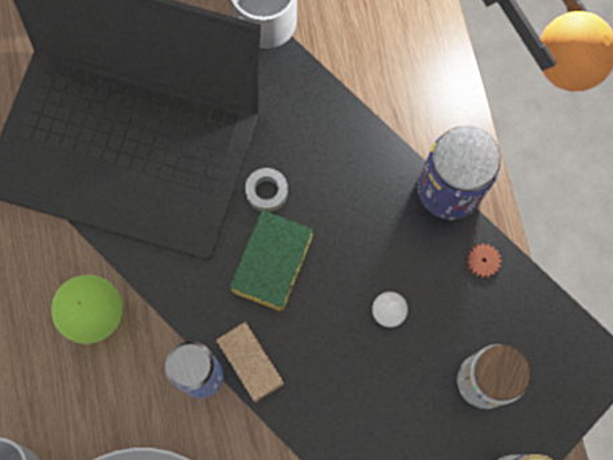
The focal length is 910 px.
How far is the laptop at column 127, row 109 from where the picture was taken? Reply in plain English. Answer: Relative to the camera, the laptop at column 127, row 109 sits at a depth of 1195 mm.
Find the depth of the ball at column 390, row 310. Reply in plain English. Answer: The camera sees the ball at column 390, row 310 at a depth of 1100 mm.
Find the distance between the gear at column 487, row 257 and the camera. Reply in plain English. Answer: From the look of it, the gear at column 487, row 257 is 1150 mm from the camera.
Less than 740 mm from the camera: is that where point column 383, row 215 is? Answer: No.
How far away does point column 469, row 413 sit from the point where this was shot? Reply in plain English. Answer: The camera is separated from point column 469, row 413 by 1112 mm.
